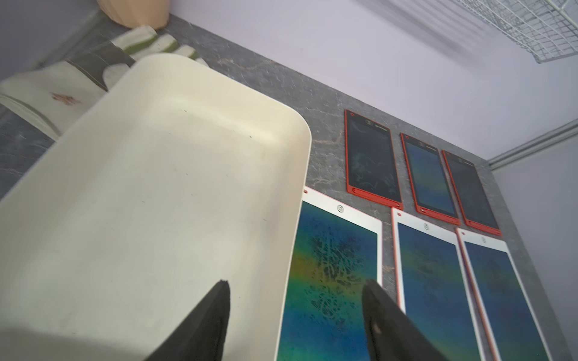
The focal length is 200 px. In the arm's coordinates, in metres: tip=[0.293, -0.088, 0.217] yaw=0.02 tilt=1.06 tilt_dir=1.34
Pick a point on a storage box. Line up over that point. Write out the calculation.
Storage box: pixel (157, 188)
Spot straight below the gripper: (228, 301)
Error right in the picture: about -0.114 m
Error up in the picture: about 0.125 m
Picture right, in the arm's axes = (cos(yaw), sin(yaw)) = (cos(0.02), sin(0.02)) = (1.000, 0.020)
Picture up, in the arm's axes = (-sin(yaw), cos(yaw)) = (-0.020, 1.000)
Move = error right * picture right + error up * picture up = -0.114 * (1.000, 0.020) + 0.125 * (-0.020, 1.000) = (-0.117, 0.123) m
Goal = tip + move = (0.293, -0.088) + (-0.117, 0.123) = (0.176, 0.035) m
Distance to move = sqrt((-0.117)^2 + 0.123^2) = 0.170 m
Lined up already (within 0.02 m)? 0.170 >= 0.02, so no
